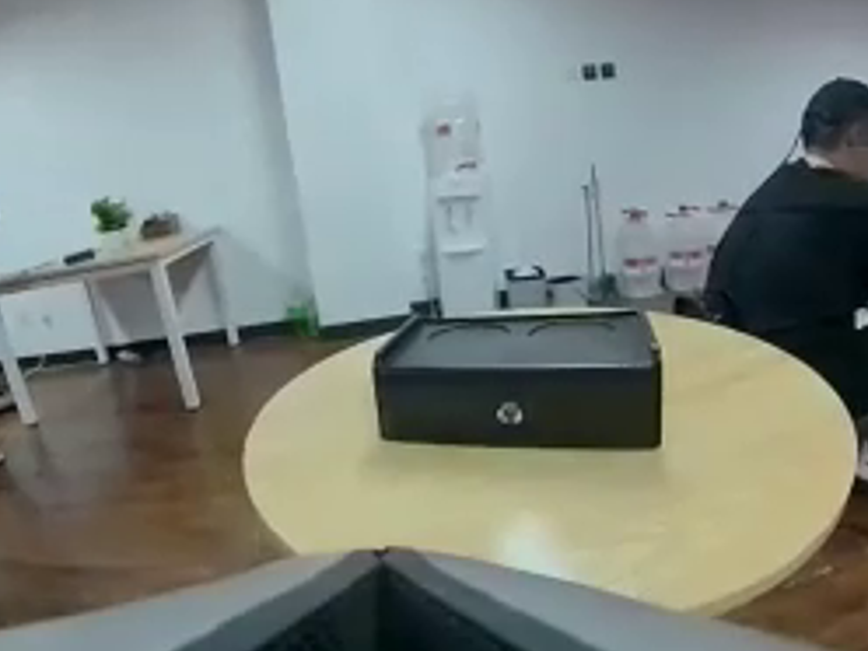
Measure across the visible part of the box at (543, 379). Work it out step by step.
True size ≈ 23.6 cm
Edge pixels: (372, 379), (663, 379)
Size in the image = 663 − 372 = 291 px
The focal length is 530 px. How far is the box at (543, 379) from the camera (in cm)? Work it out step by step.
Distance from the camera = focal length × true size / size in the image = 530 × 23.6 / 291 = 43.0 cm
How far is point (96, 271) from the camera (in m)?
2.108
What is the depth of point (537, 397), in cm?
41.0
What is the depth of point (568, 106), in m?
2.864
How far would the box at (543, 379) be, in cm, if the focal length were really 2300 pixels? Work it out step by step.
Distance from the camera = focal length × true size / size in the image = 2300 × 23.6 / 291 = 186.5 cm
